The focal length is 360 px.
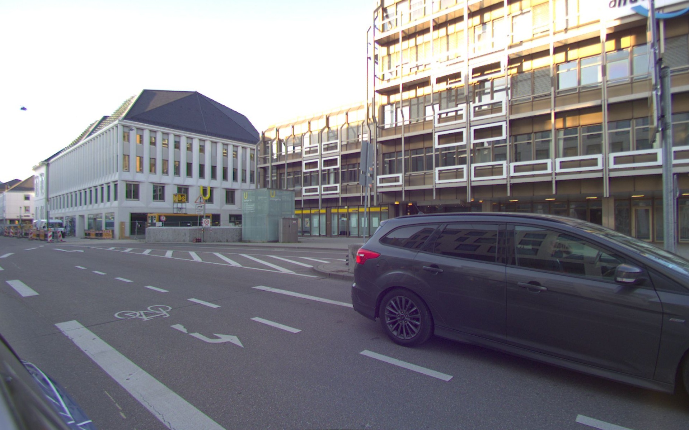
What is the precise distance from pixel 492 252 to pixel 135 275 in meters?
9.40

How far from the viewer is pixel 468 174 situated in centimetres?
2428

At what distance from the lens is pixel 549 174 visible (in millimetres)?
22375

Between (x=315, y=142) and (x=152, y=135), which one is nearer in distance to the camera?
(x=315, y=142)

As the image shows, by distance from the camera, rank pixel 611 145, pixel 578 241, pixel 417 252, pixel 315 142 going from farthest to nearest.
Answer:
1. pixel 315 142
2. pixel 611 145
3. pixel 417 252
4. pixel 578 241

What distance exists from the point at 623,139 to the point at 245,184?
43758 millimetres

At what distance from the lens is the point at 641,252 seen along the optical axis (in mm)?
2784

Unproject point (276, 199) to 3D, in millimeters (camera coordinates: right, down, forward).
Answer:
(-4911, -1064, 27971)

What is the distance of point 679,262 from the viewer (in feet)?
8.90

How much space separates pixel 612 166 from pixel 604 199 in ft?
14.2

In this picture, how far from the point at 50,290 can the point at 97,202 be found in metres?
44.9

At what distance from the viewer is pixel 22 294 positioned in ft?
24.0

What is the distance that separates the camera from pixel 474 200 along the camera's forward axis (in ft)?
87.3

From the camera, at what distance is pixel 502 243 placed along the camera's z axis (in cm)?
347

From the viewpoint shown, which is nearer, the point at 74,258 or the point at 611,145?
the point at 74,258

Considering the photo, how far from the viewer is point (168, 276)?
30.6 feet

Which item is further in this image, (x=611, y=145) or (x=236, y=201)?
(x=236, y=201)

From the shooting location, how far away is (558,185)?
22034 millimetres

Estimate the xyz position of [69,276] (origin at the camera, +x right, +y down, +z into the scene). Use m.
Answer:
(-7.37, 1.66, 9.78)

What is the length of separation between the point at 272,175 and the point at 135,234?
15.9 metres

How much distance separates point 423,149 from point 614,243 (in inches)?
1006

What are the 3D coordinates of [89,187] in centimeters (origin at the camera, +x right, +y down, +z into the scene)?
(-3332, -339, 4789)

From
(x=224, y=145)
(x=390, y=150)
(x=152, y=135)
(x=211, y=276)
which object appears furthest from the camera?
(x=224, y=145)
